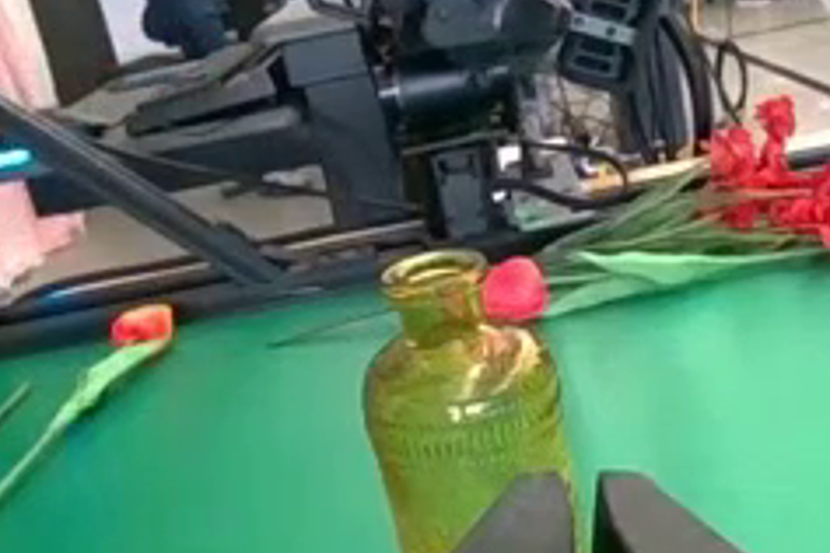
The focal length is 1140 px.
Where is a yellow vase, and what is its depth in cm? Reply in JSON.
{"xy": [464, 379], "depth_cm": 35.1}
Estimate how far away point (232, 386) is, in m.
0.65
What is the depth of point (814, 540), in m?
0.40
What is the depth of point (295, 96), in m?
1.19
